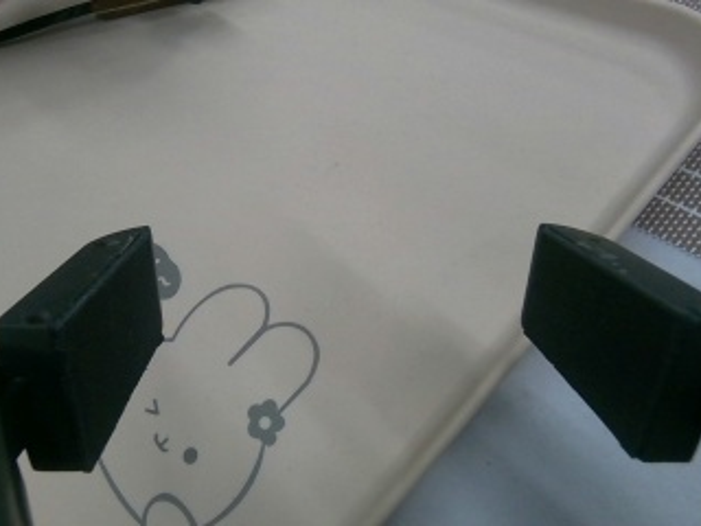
### How much extra distance from the camera does the surface at <489, 99> have compared with the surface at <101, 257>? [centimeters]
9.6 cm.

### Distance, the surface at <489, 99> to the surface at <520, 261>? [centimeters]
6.7 cm.

### Could you estimate how far the surface at <634, 290> is from the camera? [centimeters]
7.6 cm.

### How far does the surface at <366, 176> lie from the point of view of this shot? [centimeters]
16.8 cm.

### Tell me the distance between the camera and the surface at <520, 261>. [centimeters]
14.3 cm.

